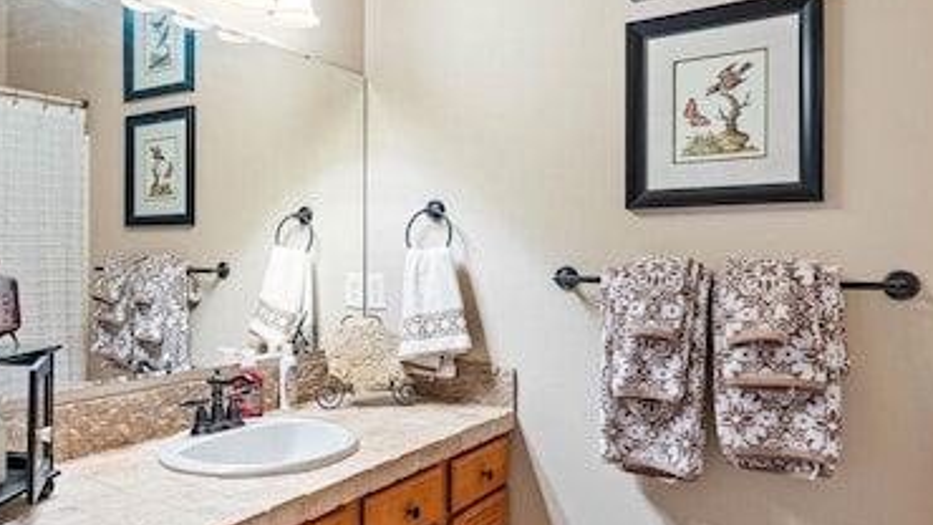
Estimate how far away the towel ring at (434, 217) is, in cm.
232.0
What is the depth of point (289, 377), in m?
2.18
